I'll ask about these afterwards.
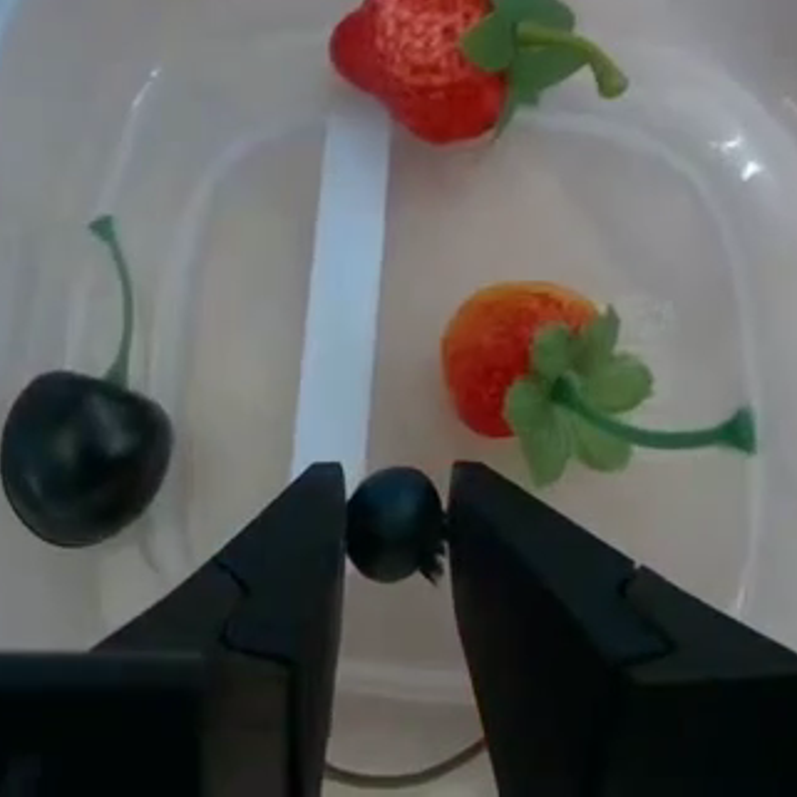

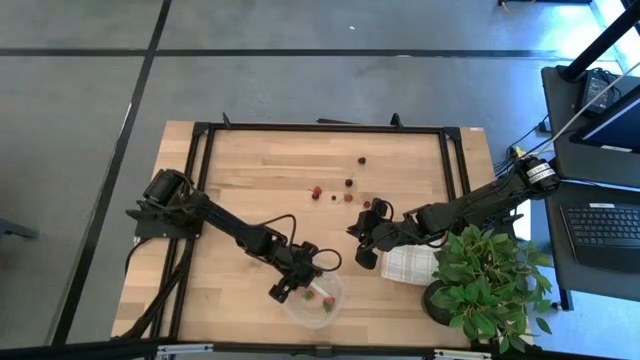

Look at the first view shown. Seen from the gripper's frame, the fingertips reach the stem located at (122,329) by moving 0.045m to the left, 0.013m up and 0.035m forward.
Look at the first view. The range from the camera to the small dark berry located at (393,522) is 0.100m.
